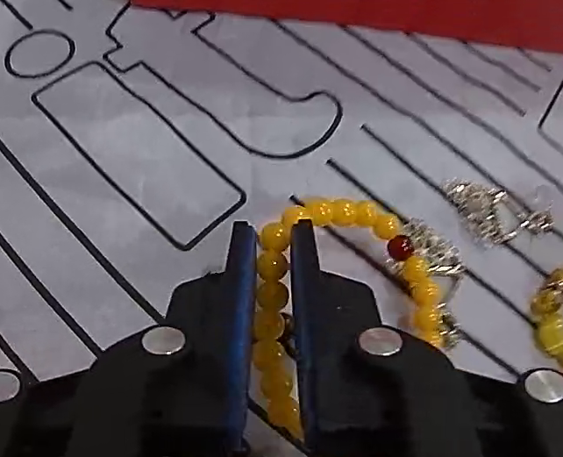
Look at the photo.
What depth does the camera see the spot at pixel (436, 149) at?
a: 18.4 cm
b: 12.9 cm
a
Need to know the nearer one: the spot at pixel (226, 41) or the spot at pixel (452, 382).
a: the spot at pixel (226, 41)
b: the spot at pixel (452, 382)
b
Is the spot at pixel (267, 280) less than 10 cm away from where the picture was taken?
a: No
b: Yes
a
